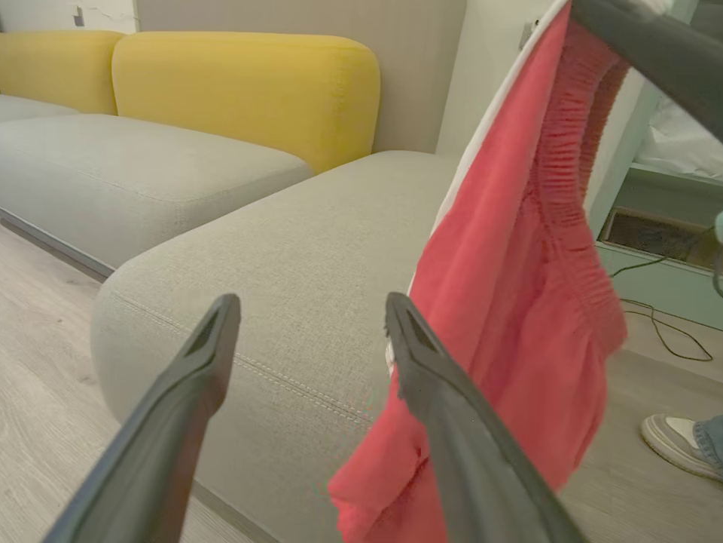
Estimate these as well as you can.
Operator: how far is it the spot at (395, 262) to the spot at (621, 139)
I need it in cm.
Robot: Estimated: 104.2 cm.
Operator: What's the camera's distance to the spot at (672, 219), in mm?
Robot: Somewhere near 1212 mm.
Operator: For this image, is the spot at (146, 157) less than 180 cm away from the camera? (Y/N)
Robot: Y
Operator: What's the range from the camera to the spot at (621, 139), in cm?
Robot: Somewhere near 116.1 cm.
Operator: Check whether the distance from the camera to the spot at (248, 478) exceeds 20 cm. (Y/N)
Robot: Y
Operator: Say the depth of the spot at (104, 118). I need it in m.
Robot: Somewhere near 1.277 m.
